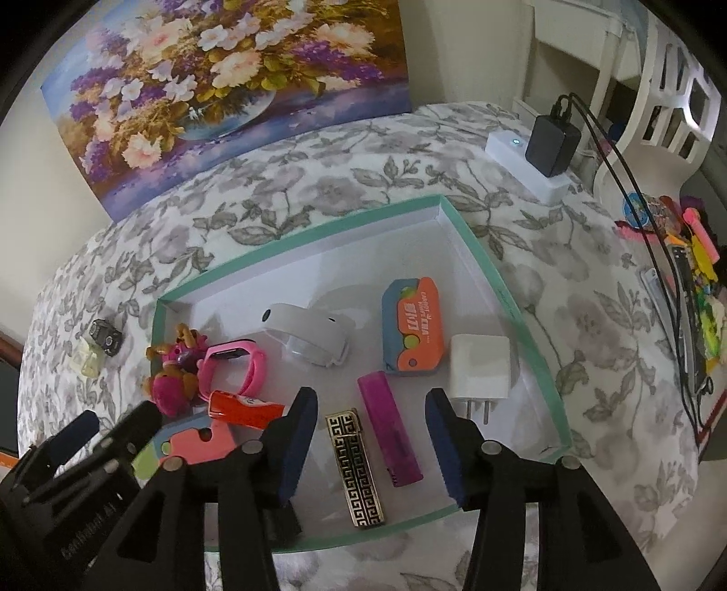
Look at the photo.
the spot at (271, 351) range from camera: 215 millimetres
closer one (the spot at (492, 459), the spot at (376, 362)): the spot at (492, 459)
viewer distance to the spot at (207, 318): 235 millimetres
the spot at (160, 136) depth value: 277 millimetres
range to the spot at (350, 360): 206 millimetres
